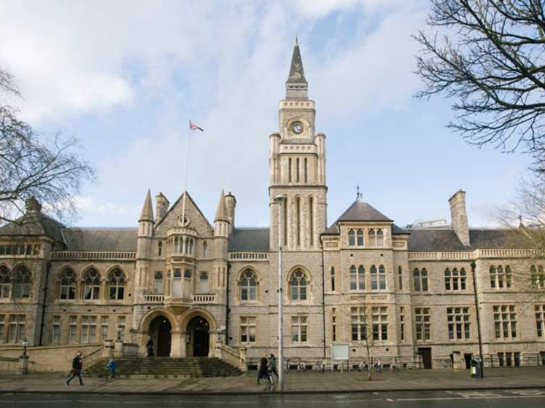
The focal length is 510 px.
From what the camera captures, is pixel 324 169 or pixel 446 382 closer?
pixel 446 382

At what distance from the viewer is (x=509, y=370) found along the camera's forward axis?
115 feet

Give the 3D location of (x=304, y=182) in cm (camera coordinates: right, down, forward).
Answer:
(269, -180, 4250)

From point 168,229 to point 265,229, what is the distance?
9.66 m

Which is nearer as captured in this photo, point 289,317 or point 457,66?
point 457,66

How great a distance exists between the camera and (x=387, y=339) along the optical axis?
38.5m

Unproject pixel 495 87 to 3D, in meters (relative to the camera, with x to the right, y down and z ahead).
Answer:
(4.40, -2.29, 10.01)

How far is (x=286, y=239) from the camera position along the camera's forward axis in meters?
41.5

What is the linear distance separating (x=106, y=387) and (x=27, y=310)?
691 inches

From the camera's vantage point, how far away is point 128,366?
3393 centimetres

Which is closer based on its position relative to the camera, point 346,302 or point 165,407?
point 165,407

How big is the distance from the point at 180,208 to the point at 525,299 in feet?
95.0

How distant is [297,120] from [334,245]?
38.2 ft

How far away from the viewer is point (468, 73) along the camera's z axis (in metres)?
10.0

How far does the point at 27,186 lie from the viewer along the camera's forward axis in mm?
22461

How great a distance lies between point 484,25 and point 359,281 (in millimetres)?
31367

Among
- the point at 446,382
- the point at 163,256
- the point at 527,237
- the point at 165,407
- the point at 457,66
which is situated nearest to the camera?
the point at 457,66

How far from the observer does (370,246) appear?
40099 mm

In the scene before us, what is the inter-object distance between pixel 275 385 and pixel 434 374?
12.2 meters

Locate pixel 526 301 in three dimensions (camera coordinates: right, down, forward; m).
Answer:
(19.97, 7.66, 39.95)

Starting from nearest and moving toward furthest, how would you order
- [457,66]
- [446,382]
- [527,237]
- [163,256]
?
[457,66], [446,382], [527,237], [163,256]

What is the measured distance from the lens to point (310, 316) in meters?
39.8

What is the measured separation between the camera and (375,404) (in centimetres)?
1841
